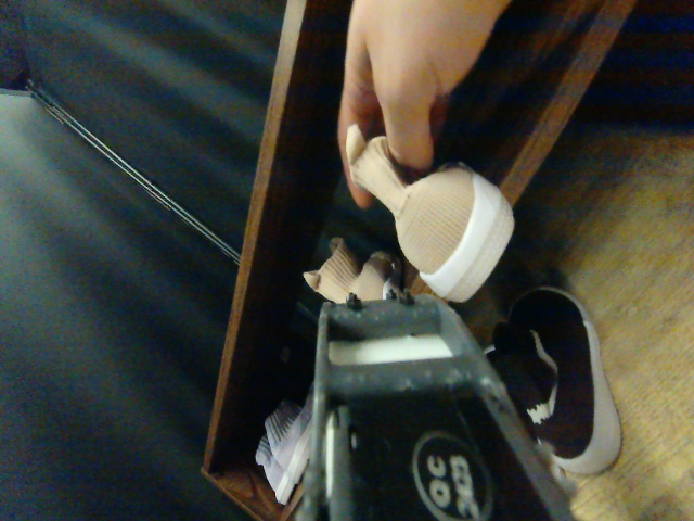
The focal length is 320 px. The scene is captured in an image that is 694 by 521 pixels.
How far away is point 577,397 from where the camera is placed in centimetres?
18.1

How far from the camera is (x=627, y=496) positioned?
135 millimetres
